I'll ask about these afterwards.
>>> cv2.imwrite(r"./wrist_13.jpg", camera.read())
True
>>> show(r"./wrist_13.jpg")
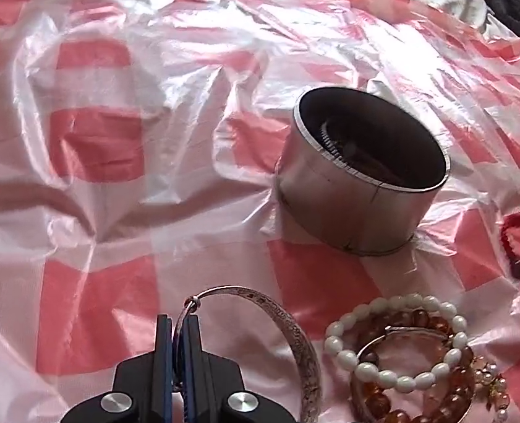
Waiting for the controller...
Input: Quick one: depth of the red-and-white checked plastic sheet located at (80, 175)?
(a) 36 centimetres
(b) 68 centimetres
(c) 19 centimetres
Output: c
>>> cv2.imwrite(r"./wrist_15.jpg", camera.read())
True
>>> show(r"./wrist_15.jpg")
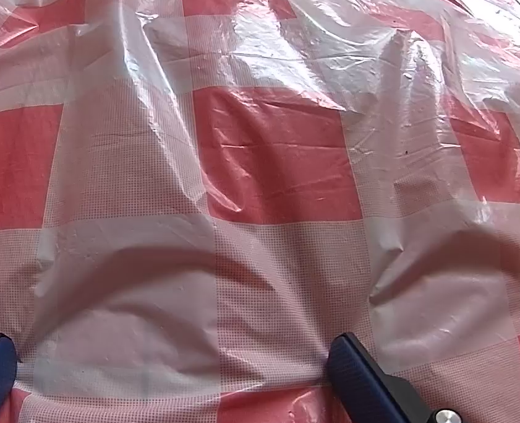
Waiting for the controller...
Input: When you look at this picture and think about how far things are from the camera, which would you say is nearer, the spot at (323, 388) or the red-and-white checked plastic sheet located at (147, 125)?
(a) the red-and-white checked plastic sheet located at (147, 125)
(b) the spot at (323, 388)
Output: b
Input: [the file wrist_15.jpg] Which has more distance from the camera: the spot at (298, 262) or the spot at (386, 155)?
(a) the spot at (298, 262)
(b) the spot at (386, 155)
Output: b
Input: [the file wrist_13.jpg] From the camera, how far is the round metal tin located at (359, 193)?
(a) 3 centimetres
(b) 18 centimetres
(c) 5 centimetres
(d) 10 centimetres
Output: b
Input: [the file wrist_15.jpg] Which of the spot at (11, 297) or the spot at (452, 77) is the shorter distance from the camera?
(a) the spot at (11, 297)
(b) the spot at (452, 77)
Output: a
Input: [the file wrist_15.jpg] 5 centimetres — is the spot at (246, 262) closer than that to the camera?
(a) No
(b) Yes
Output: a
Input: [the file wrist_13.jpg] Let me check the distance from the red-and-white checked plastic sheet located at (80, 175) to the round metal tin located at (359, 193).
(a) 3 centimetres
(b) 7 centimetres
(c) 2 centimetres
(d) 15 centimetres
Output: d
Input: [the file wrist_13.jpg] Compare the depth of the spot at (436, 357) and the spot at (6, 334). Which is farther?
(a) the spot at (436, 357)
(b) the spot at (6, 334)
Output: a
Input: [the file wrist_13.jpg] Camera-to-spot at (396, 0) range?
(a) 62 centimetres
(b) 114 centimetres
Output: a
